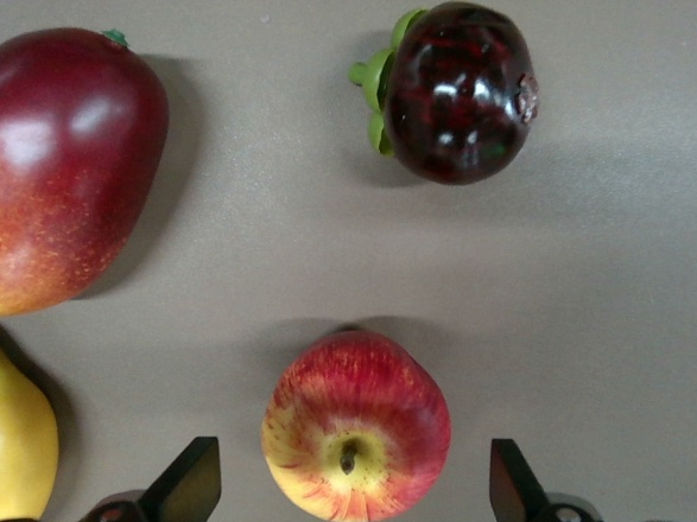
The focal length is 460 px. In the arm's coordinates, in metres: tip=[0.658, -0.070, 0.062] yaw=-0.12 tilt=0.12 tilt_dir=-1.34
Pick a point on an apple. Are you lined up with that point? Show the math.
Apple: pixel (357, 424)
Going straight down, the gripper lands at: (355, 456)
Gap right in the image ≈ 0.001 m
Gap up in the image ≈ 0.013 m
Image right, in the arm's axes = (cos(yaw), sin(yaw)) = (cos(-0.12), sin(-0.12)) = (0.993, -0.120)
Image up, in the arm's axes = (-sin(yaw), cos(yaw)) = (0.120, 0.993)
Move = gap right × image right + gap up × image up = 0.001 × (0.993, -0.120) + 0.013 × (0.120, 0.993) = (0.003, 0.013) m
Target = tip + move = (0.658, -0.070) + (0.003, 0.013) = (0.661, -0.057) m
Length of the move = √(0.003² + 0.013²) = 0.013 m
Lined up (within 0.02 m)? 0.013 < 0.02, so yes
